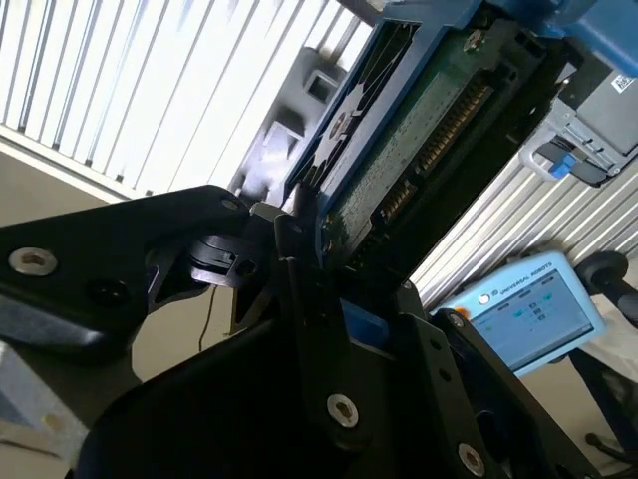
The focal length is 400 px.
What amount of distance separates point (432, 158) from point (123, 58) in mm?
458

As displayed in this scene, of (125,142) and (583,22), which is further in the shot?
(125,142)

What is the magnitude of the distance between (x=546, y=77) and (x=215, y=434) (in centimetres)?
10.2

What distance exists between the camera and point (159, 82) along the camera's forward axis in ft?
1.50

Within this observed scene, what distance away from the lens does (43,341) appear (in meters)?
0.06

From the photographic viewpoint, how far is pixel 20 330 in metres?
0.06

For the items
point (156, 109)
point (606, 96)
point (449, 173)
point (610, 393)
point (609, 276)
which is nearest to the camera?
point (449, 173)

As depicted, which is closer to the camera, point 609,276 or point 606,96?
point 606,96

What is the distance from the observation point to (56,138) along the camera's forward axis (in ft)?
1.61

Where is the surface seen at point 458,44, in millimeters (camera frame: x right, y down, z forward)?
(38, -52, 106)

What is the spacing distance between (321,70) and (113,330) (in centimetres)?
40.2

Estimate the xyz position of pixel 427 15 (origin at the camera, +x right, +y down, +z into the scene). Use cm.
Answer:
(3.5, -7.0, 12.3)

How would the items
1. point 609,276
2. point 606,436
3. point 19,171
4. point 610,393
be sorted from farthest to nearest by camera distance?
point 606,436 > point 19,171 > point 610,393 > point 609,276

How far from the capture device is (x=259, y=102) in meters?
0.47

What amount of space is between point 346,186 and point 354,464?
0.288 ft

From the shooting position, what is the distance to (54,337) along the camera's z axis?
6.3cm

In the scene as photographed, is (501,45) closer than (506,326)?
Yes

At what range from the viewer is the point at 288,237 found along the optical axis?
114 millimetres

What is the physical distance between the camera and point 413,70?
115 mm

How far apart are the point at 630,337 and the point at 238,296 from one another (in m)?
1.04

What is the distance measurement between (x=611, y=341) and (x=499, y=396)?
1.03 meters

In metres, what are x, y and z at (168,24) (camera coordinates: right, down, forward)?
(-0.160, -0.231, 0.424)

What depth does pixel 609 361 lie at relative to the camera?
3.029 feet
